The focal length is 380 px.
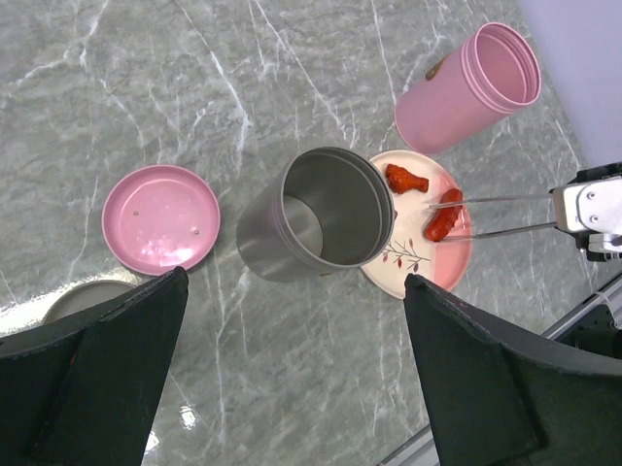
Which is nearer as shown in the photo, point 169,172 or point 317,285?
point 169,172

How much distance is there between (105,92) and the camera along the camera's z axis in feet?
1.33

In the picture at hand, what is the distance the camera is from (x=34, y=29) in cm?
38.9

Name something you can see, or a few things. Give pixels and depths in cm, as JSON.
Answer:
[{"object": "pink lid", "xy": [159, 215], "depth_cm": 39.5}, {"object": "grey metal lunch box", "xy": [321, 213], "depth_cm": 44.8}, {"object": "pink cylinder", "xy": [471, 85], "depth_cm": 43.2}]

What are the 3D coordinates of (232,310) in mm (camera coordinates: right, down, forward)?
(-84, 82, 415)

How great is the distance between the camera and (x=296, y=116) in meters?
0.49

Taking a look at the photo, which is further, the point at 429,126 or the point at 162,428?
the point at 429,126

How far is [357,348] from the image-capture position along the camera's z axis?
46.6cm

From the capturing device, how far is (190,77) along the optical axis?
1.465ft

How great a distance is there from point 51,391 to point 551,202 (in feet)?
2.51

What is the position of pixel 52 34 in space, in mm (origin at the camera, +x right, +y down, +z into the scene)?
(-270, -211, 395)

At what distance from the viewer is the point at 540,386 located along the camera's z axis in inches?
2.41

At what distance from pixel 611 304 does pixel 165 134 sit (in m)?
0.78

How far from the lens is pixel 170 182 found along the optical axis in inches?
15.72

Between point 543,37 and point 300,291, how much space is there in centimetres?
73.6

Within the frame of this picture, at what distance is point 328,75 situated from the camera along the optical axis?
0.53m

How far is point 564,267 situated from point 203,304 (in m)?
0.60
